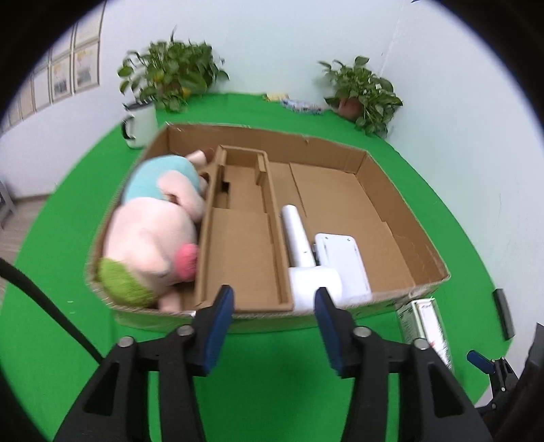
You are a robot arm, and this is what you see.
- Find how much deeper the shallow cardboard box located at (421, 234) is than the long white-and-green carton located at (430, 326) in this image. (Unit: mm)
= 68
